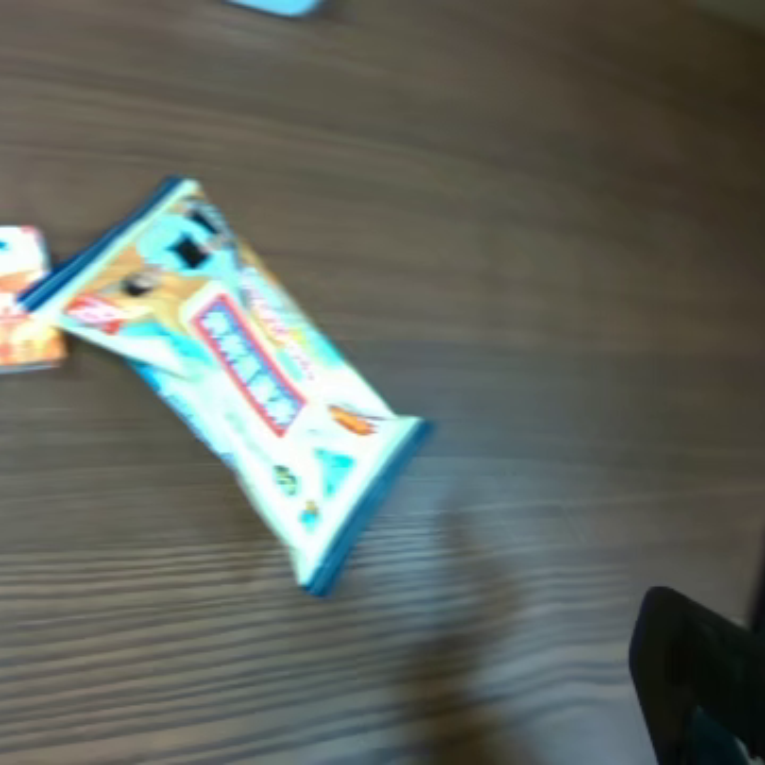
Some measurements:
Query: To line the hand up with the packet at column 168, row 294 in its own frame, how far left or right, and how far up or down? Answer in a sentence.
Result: It's 0.064 m left and 0.045 m down in the gripper's frame.
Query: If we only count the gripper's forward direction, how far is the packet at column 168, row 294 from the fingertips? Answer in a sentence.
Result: The fingertips would draw even with the packet at column 168, row 294 after a forward move of 0.274 m.
